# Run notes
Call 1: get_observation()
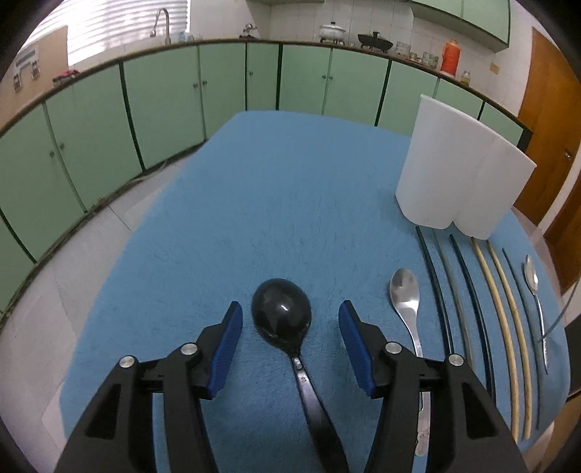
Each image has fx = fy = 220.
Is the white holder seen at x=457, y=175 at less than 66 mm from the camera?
No
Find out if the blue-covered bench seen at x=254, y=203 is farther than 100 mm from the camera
Yes
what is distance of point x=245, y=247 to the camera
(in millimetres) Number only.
166
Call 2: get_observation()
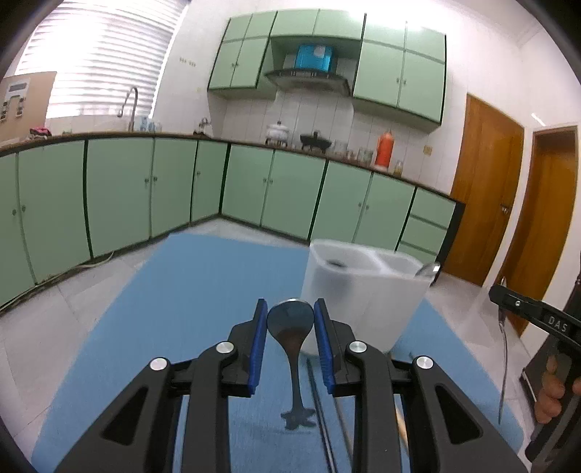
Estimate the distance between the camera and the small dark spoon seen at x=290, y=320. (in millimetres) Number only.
111
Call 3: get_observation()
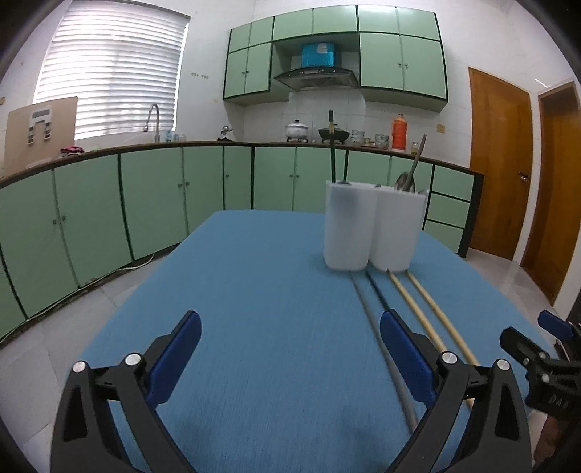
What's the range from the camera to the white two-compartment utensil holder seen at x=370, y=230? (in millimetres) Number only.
294
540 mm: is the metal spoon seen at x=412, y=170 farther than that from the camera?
No
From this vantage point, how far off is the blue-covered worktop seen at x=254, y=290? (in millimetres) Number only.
262
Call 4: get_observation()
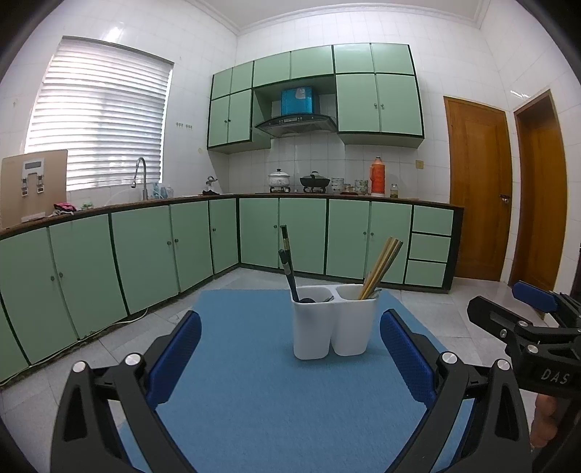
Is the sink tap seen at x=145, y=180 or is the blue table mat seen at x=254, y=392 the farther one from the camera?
sink tap
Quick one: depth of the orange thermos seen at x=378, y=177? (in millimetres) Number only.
1697
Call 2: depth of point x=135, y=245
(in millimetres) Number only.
1299
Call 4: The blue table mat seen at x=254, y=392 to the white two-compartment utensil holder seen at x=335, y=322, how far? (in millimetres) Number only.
179
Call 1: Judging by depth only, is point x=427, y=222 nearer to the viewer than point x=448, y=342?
No
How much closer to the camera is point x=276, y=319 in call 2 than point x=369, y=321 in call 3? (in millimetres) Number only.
106
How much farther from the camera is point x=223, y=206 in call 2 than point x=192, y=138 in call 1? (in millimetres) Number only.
888
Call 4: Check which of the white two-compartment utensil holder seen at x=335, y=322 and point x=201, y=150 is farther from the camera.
point x=201, y=150
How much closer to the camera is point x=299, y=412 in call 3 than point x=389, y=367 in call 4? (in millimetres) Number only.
209
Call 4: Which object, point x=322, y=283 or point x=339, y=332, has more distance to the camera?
point x=322, y=283
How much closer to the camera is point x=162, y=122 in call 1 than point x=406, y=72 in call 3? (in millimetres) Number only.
271
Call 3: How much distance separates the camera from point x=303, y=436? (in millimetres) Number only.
107
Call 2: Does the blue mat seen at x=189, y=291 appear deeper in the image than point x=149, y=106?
No
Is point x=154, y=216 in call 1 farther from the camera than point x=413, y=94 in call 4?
No
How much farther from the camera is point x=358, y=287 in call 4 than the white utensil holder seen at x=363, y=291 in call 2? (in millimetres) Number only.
197
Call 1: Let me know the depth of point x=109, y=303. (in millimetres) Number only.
122
